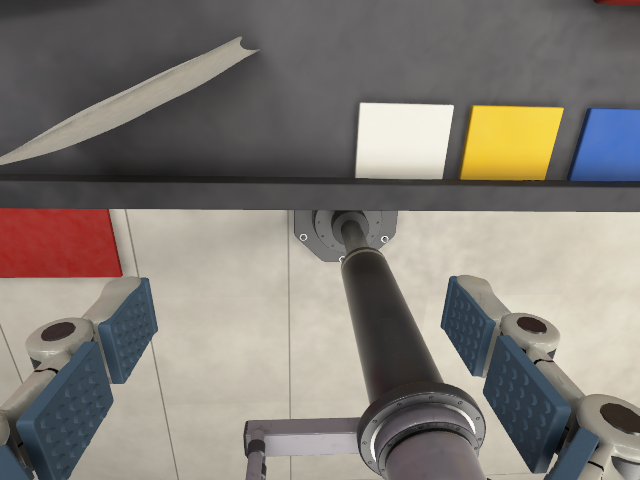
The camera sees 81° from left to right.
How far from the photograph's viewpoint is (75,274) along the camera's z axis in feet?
4.367

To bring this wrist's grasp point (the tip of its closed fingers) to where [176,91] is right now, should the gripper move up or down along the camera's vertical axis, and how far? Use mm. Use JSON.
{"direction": "up", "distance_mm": 139}

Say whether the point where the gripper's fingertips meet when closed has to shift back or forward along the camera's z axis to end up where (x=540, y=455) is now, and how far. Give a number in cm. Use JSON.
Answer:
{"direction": "back", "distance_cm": 5.0}

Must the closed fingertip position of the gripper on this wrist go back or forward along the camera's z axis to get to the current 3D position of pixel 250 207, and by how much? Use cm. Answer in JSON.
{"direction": "forward", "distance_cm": 26.2}

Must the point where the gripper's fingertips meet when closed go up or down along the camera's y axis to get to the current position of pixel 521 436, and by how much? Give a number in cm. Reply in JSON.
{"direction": "down", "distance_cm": 2.7}

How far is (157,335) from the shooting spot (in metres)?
1.482

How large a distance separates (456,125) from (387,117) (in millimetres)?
79

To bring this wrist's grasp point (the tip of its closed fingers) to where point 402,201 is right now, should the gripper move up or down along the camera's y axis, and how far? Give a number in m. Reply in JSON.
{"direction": "up", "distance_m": 0.065}

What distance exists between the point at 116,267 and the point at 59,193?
106.0cm

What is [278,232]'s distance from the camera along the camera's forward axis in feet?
4.366

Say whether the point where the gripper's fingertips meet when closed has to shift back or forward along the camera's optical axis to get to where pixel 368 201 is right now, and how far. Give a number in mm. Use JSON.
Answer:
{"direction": "forward", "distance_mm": 267}

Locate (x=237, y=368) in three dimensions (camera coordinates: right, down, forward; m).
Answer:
(-0.347, 0.541, 1.570)

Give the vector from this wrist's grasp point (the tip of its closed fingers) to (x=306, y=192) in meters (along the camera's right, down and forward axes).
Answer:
(-0.008, -0.073, 0.259)

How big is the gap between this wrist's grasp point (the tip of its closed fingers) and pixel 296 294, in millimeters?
1317

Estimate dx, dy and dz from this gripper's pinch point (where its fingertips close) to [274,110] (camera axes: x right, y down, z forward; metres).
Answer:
(-0.041, -0.158, 0.252)

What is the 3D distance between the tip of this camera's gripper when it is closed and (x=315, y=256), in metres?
1.240

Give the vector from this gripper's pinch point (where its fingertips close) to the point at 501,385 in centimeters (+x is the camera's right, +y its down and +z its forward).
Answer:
(5.7, 1.8, -3.5)

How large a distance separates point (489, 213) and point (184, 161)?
1.206m

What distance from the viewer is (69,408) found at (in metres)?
0.087

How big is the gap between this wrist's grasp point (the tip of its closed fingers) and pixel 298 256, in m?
1.238
